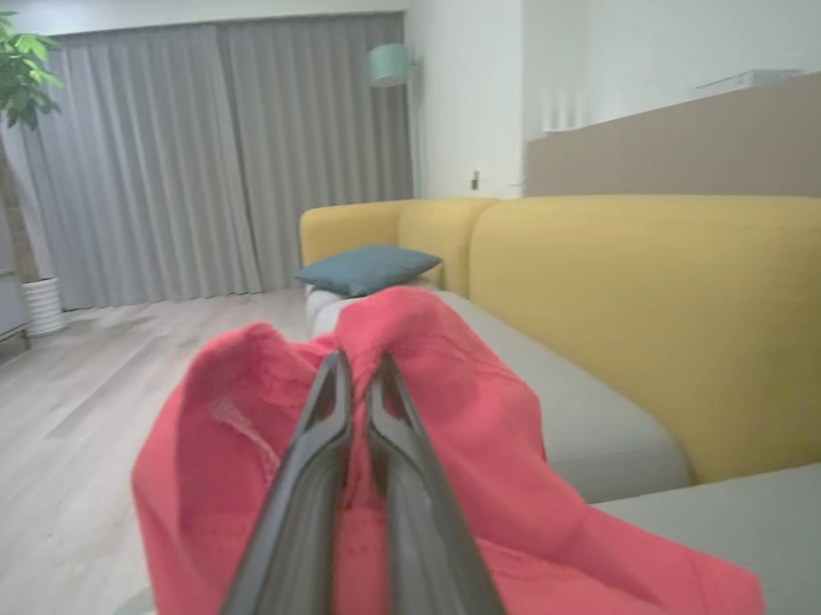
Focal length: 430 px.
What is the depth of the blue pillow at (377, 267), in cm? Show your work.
True span ≈ 50.8 cm
Edge pixels: (311, 285), (427, 254)
Apparent span = √((427 − 311)² + (285 − 254)²) = 120 px
Depth = focal length × true span / apparent span = 430 × 50.8 / 120 = 182.0 cm
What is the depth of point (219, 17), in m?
3.135
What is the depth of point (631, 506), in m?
0.489
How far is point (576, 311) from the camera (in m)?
0.974
